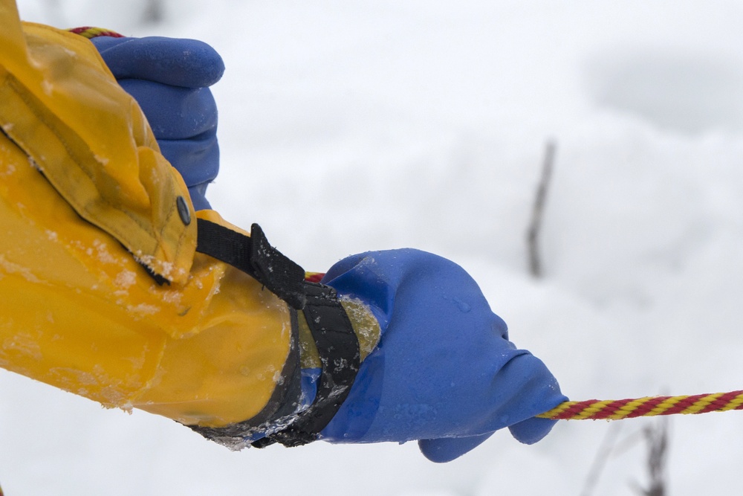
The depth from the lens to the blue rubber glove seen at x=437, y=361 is 27.5 inches.
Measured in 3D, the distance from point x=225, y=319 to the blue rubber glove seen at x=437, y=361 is 5.5 inches.
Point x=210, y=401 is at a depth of 25.5 inches.
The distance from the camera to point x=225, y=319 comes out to 25.1 inches.
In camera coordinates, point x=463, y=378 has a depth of 27.4 inches.
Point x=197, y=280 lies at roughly 24.4 inches from the camera.
